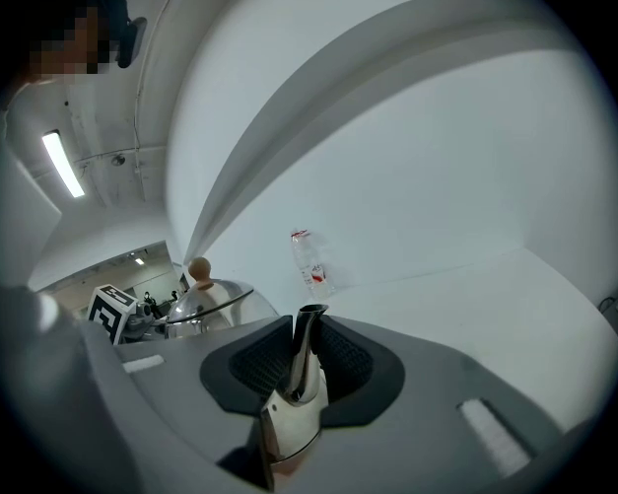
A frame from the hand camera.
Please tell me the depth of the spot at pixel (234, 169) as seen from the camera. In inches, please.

24.8 in.

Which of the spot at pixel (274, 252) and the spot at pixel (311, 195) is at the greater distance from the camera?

The spot at pixel (274, 252).

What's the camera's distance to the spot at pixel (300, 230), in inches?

25.1 in.

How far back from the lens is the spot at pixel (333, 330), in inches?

3.2 in.

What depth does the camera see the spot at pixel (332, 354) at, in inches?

3.2 in.

